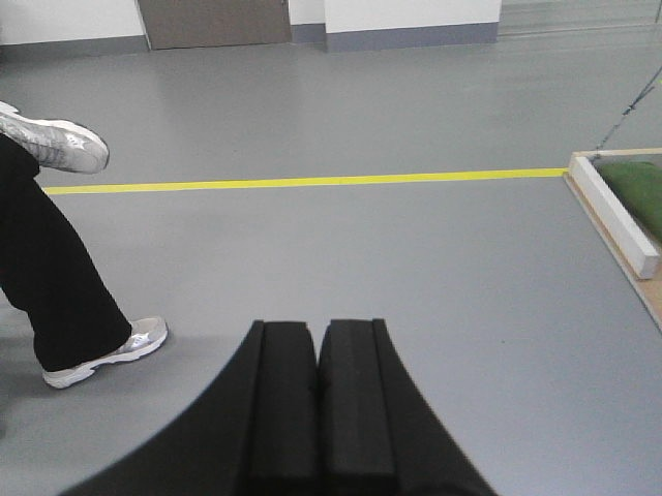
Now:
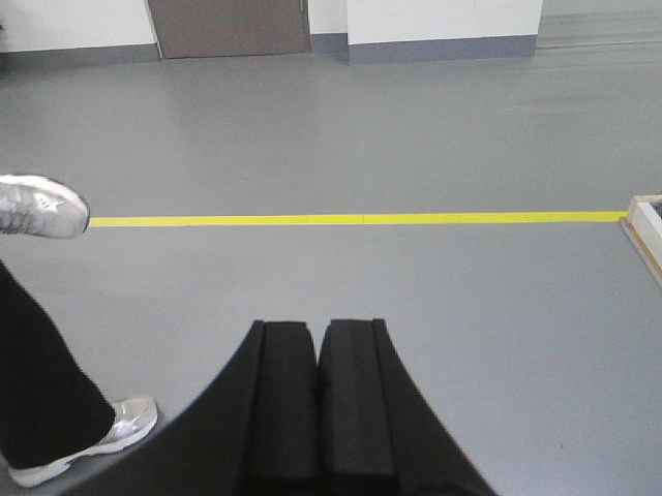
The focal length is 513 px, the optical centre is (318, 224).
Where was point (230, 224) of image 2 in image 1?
[221, 188]
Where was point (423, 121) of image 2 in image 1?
[395, 99]
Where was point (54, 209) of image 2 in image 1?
[81, 146]
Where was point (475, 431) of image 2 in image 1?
[431, 332]
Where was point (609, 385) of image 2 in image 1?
[542, 296]
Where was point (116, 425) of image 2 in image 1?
[132, 336]
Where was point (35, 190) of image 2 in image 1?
[65, 131]
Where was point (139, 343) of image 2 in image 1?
[146, 282]
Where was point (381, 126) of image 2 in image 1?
[357, 104]
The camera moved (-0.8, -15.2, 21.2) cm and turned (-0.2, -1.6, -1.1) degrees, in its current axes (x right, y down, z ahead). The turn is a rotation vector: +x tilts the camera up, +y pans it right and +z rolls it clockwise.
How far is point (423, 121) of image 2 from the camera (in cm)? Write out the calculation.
Same point in image 1: (395, 99)
Lens distortion: small
With the camera's turn undone = (395, 99) rotated by (0.2, 1.6, 1.1) degrees = (412, 98)
Parallax in y = 98 - 121 = -23 px
Pixels from centre = 98 - 224 = -126 px
Depth = (focal length × move down - pixels from centre × move ahead) / parallax = (513 × (-15.2) - (-126) × 21.2) / (-23) = (-7797.6 - (-2671.2)) / (-23) = -5126.4 / (-23) = 222.9 cm
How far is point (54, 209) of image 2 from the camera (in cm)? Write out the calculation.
Same point in image 1: (81, 146)
Lens distortion: small
With the camera's turn undone = (81, 146) rotated by (0.2, 1.6, 1.1) degrees = (100, 141)
Parallax in y = 141 - 209 = -68 px
Pixels from centre = 141 - 224 = -83 px
Depth = (focal length × move down - pixels from centre × move ahead) / parallax = (513 × (-15.2) - (-83) × 21.2) / (-68) = (-7797.6 - (-1759.6)) / (-68) = -6038 / (-68) = 88.8 cm
